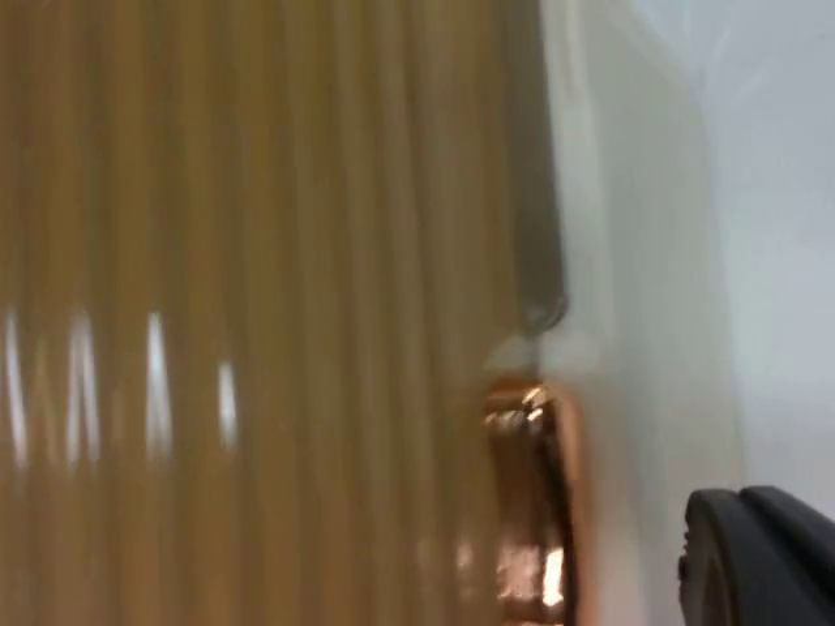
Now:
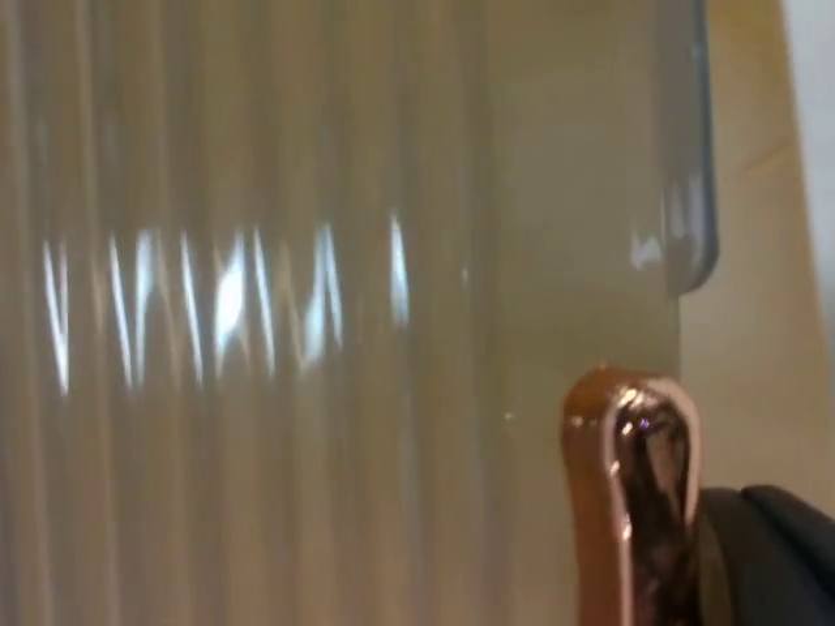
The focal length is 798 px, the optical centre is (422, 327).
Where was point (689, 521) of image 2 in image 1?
on the gripper
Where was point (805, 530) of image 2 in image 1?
on the gripper
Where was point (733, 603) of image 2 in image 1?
on the gripper
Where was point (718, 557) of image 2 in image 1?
on the gripper
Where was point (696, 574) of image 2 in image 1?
on the gripper
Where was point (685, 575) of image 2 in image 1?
on the gripper
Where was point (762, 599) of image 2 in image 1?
on the gripper
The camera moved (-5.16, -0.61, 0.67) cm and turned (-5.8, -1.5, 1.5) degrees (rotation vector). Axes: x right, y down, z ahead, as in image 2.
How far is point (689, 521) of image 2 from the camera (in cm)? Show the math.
In image 1: it moves with the camera, so can't triangulate
Depth ~ 11.1 cm
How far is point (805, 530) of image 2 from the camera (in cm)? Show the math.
In image 1: it moves with the camera, so can't triangulate
Depth ~ 10.2 cm
